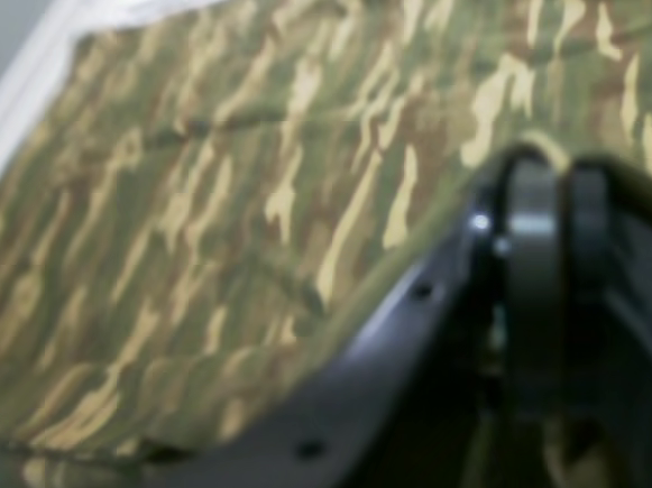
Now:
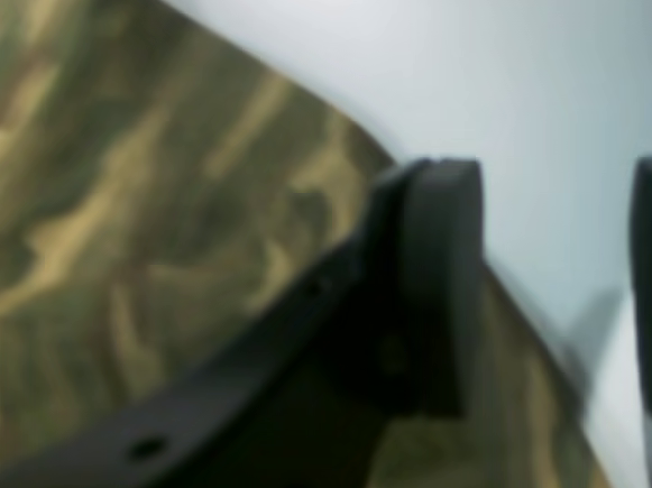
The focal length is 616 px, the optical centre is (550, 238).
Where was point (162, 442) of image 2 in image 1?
on the gripper
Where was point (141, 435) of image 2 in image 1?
on the gripper
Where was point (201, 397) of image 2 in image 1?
on the gripper
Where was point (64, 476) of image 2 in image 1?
on the gripper
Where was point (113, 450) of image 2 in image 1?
on the gripper
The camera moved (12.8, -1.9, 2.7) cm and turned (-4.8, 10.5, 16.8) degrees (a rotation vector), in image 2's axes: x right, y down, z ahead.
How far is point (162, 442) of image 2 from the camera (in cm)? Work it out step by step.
Same point in image 1: it moves with the camera, so can't triangulate
Depth ≈ 5.9 cm
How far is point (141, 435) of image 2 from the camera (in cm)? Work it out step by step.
Same point in image 1: it moves with the camera, so can't triangulate
Depth ≈ 5.9 cm
